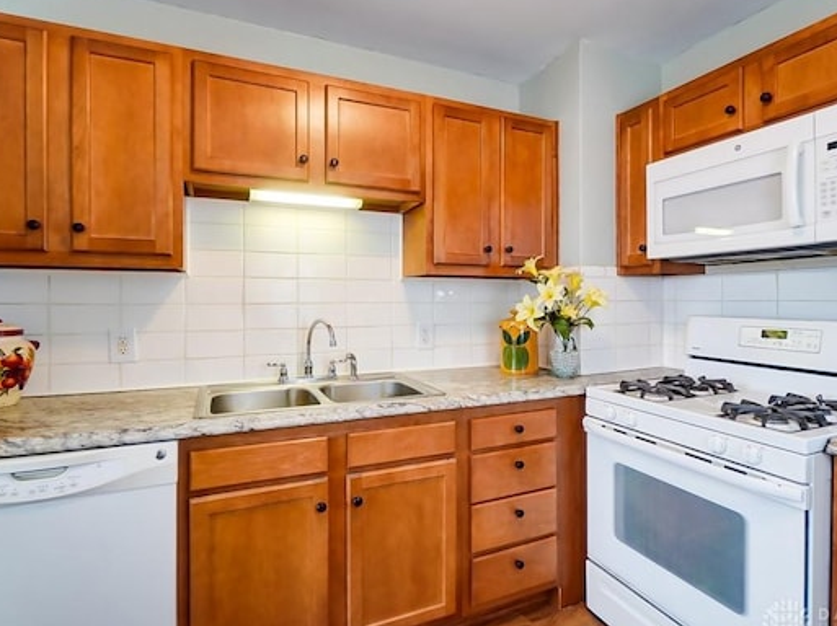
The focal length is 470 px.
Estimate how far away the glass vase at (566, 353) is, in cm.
215.4
